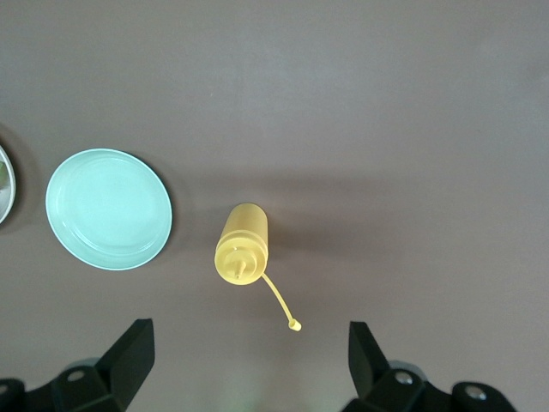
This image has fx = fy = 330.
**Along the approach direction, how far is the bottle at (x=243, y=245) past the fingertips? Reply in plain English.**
Only counting the approach direction, the bottle at (x=243, y=245) is forward of the fingertip plane by 0.224 metres.

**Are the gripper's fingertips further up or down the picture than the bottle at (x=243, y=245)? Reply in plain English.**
The gripper's fingertips are further down in the picture.

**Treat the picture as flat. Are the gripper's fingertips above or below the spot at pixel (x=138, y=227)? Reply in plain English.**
In the picture, the gripper's fingertips are below the spot at pixel (x=138, y=227).

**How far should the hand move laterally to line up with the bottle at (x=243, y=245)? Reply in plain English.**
Centering the tool tip on the bottle at (x=243, y=245) calls for a sideways translation of 0.026 metres to the left.

